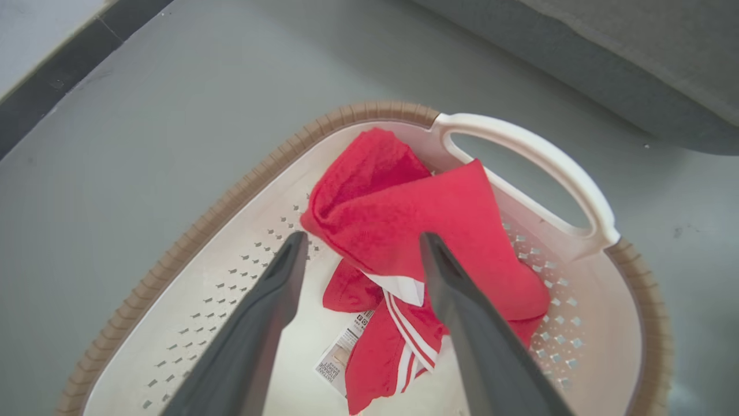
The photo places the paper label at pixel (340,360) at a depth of 283 millimeters.
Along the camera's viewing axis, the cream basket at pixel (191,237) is 156 millimeters out.
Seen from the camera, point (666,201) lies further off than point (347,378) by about 69 millimeters.
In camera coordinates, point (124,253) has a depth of 335 millimeters.
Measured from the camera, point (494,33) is 293 millimeters away.
